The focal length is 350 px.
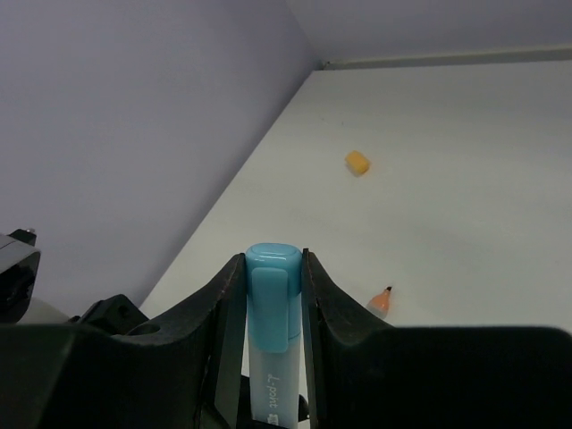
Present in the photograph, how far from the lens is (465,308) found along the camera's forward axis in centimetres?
35.2

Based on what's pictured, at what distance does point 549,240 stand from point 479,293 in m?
0.084

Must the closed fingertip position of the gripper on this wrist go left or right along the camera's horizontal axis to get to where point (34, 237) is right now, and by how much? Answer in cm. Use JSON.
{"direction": "left", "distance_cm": 11.2}

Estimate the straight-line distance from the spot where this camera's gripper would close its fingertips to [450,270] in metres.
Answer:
0.296

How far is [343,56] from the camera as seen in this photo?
0.749 metres

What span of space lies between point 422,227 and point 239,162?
427 mm

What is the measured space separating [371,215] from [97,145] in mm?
443

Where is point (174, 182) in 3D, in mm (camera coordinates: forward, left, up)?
(664, 213, 65)

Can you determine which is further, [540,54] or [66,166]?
[66,166]

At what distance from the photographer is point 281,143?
0.686 metres

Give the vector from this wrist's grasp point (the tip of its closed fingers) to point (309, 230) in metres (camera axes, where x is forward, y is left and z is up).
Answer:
(0.376, -0.038, 0.000)

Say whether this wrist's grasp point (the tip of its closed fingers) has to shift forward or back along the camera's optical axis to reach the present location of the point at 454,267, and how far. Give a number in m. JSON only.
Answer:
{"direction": "forward", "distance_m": 0.230}

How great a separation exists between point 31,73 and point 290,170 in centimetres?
40.5

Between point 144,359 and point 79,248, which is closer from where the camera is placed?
point 144,359

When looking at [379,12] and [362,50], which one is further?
[362,50]

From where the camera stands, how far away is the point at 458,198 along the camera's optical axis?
42.1 centimetres

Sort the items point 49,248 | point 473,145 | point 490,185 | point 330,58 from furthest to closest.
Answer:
point 330,58, point 49,248, point 473,145, point 490,185

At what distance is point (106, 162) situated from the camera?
581 millimetres

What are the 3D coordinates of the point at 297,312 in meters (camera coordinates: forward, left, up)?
(0.148, -0.004, -0.040)

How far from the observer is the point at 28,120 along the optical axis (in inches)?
19.70

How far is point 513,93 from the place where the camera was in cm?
45.8

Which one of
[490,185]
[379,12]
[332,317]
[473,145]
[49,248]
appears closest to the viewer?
[332,317]

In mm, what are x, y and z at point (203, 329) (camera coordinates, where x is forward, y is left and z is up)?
(75, 18, -24)

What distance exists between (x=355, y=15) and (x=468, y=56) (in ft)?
0.727

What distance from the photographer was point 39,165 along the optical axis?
0.525 meters

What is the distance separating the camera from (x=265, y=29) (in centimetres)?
68.4

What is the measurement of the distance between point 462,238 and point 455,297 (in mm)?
69
